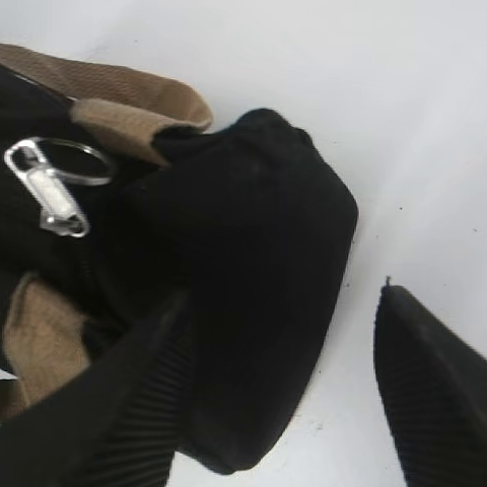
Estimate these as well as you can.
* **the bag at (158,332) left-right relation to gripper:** Left.
